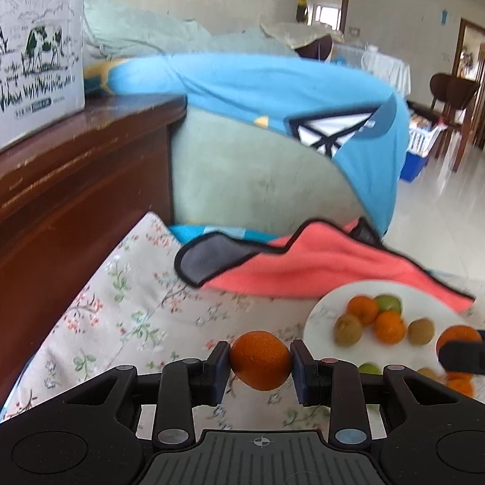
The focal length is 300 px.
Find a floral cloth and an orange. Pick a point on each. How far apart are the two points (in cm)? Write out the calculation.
Floral cloth: at (134, 314), depth ≈ 28.0 cm
Orange: at (261, 359), depth ≈ 13.2 cm
Difference in the image plane ≈ 12.6 cm
Depth difference = 28.0 − 13.2 = 14.8 cm
Straight-line distance = √(difference in the image plane² + depth difference²) = √(12.6² + 14.8²) = 19.4 cm
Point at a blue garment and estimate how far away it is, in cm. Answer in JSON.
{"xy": [267, 92], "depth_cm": 31.6}
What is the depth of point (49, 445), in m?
0.048
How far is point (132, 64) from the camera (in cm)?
33.1
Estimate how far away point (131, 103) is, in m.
0.289
